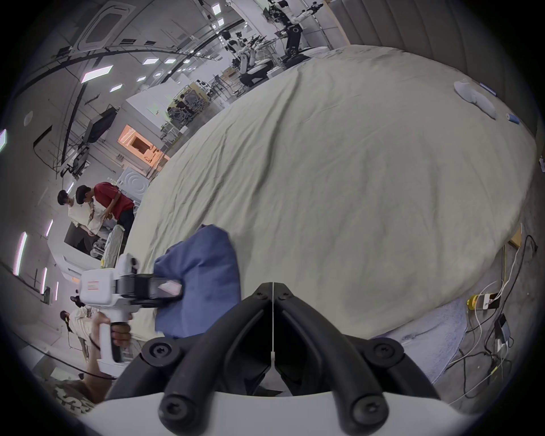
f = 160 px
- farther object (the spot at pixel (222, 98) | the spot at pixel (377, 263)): spot at pixel (222, 98)
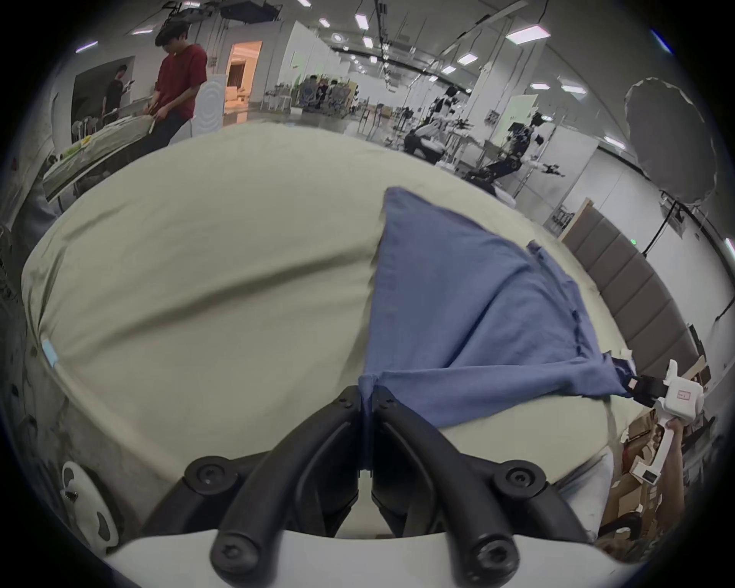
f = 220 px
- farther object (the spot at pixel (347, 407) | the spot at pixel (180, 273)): spot at pixel (180, 273)
